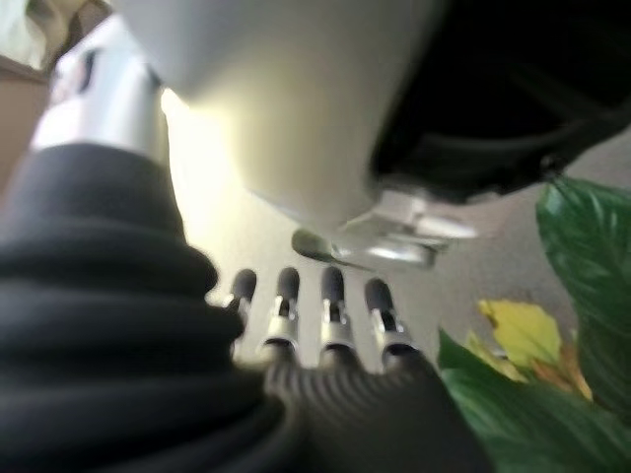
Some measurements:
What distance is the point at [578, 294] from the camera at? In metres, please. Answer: 0.221
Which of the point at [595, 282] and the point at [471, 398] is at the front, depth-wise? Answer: point at [471, 398]
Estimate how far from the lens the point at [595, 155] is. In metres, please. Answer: 0.543
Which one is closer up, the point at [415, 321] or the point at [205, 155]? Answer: point at [415, 321]
